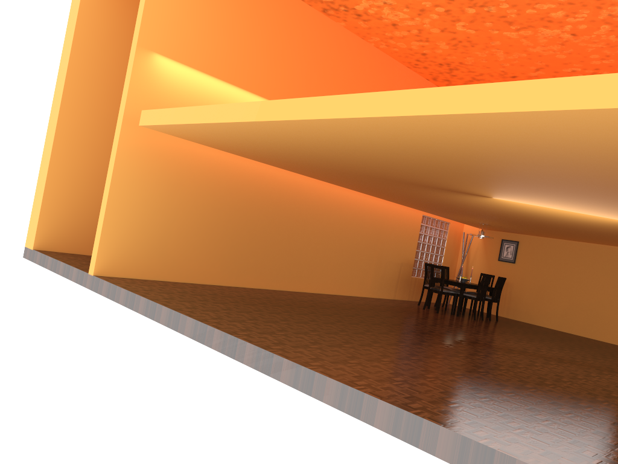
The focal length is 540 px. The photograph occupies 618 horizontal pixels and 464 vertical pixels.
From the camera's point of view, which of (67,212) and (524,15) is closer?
(524,15)

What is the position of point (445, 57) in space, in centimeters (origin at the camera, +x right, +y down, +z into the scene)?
(224, -288, 881)

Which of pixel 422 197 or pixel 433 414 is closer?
pixel 433 414

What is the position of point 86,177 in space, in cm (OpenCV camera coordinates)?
(-327, -79, 786)

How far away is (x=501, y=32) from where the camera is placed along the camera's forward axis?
7.54m

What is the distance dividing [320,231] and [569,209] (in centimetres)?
374

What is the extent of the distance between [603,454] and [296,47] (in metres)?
6.44

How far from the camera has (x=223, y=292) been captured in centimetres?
664

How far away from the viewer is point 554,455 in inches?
108

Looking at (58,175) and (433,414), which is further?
(58,175)

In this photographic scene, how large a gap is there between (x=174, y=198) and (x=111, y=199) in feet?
2.66

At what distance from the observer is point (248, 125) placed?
462 cm

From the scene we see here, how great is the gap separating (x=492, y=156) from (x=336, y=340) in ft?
6.80

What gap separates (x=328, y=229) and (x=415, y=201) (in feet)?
4.80

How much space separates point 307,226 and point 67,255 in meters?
3.49

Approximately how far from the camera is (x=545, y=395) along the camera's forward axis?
4131 mm

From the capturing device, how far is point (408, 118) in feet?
11.1

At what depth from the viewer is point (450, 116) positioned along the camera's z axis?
3.14 metres

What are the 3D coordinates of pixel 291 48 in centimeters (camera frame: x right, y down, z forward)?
(-25, -263, 768)

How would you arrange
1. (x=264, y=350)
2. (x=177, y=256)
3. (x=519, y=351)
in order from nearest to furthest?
(x=264, y=350) < (x=519, y=351) < (x=177, y=256)

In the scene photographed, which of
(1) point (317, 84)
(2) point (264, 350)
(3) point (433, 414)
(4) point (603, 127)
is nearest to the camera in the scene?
(4) point (603, 127)

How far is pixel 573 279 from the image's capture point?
32.9ft

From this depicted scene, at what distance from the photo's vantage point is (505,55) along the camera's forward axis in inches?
326
